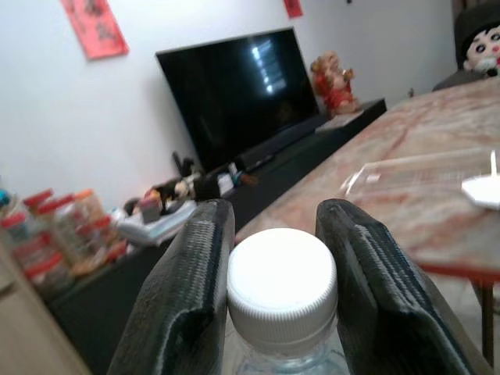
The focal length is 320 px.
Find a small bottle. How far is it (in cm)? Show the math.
Location: (282, 273)
Endpoints: (229, 306), (337, 299)
Size in the image = √((337 - 229)² + (306 - 299)²) = 108 px
Physical size ≈ 2.5 cm
Depth = focal length · physical size / size in the image = 320 · 2.5 / 108 = 7.4 cm
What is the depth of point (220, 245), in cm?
7.1
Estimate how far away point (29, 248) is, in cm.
89.3
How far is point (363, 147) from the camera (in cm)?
67.6
